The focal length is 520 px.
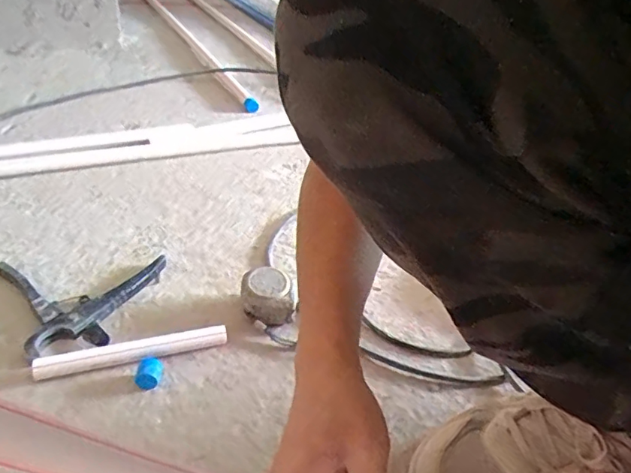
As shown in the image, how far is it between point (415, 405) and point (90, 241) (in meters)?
0.45

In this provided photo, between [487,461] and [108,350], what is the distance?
363mm

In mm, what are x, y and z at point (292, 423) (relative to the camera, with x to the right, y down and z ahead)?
(-16, 129, 361)

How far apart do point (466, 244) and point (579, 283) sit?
6.0 centimetres

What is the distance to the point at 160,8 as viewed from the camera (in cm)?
175.9

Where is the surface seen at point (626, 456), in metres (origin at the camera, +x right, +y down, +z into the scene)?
(0.234, 0.166, 0.394)

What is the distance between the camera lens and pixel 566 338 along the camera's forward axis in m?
0.31

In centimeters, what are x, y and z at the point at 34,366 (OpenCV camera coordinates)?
(-26.5, 12.2, 49.2)

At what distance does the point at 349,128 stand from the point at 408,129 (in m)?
0.03

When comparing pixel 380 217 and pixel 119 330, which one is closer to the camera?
pixel 380 217

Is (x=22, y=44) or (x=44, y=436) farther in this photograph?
(x=22, y=44)

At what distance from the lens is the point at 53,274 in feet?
2.04

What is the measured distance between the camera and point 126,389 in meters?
0.50

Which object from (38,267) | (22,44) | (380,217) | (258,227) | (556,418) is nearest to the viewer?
(380,217)

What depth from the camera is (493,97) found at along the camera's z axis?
0.20 m

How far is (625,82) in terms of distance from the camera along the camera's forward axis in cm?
22.2

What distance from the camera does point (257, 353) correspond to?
0.56m

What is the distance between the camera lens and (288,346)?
0.58 m

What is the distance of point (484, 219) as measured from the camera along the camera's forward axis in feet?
0.81

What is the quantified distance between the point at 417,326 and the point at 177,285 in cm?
29.4

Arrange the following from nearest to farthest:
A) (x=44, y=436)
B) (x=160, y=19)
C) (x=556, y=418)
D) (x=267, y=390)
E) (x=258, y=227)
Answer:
(x=44, y=436)
(x=556, y=418)
(x=267, y=390)
(x=258, y=227)
(x=160, y=19)

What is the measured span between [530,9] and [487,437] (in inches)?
14.03

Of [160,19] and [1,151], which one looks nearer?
[1,151]
